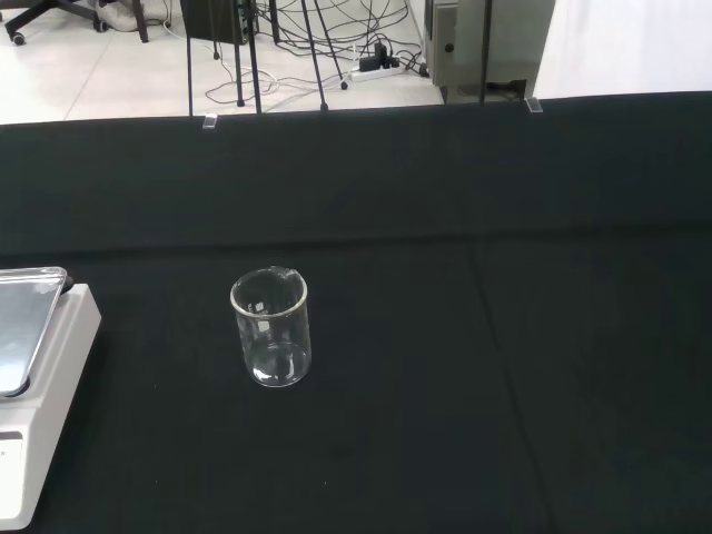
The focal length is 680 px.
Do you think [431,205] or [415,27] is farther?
[415,27]

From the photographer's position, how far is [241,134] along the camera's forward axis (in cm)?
99.1

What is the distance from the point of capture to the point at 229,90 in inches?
103.28

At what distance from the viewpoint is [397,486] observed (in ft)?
1.838

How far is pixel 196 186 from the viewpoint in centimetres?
88.9

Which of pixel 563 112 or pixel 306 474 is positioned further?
pixel 563 112

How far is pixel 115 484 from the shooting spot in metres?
0.561

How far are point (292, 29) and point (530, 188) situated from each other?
2417 millimetres

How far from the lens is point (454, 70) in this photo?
2.322m

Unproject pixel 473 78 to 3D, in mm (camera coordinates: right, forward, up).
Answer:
(391, 2337, 651)

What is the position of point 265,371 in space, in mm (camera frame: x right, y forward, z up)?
(-87, 628, -95)

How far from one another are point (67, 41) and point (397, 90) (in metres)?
1.493

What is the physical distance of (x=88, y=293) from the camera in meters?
0.657

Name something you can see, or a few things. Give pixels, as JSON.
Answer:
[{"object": "beaker", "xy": [269, 327]}]

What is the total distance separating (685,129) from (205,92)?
6.491ft

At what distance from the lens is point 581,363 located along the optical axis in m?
0.664

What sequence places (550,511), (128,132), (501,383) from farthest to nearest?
(128,132)
(501,383)
(550,511)

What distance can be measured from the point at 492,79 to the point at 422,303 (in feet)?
5.834
